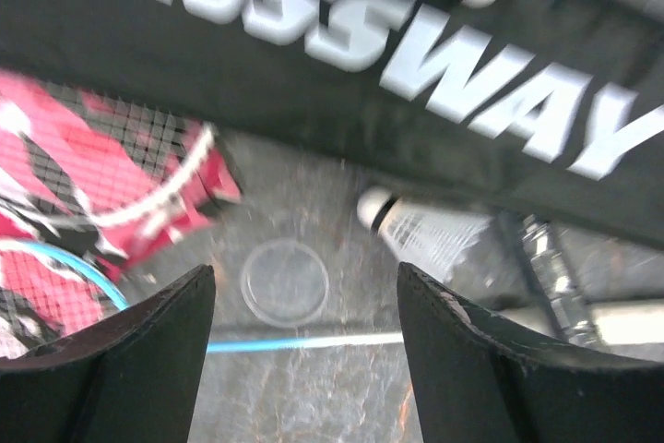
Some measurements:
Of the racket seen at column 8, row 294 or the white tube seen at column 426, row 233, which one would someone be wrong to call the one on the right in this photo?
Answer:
the racket
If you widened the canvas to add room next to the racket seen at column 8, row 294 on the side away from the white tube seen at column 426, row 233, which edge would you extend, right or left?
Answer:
left
